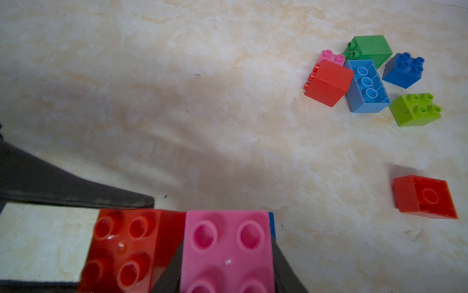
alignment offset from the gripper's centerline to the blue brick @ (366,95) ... right 164 mm and up 46 mm
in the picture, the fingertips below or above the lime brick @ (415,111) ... below
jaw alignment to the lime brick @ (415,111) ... right 213 mm and up 32 mm
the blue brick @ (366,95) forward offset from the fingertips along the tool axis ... 136 mm
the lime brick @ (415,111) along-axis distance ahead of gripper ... 120 mm
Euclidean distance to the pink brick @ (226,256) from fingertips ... 38 mm
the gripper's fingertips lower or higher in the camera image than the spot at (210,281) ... higher
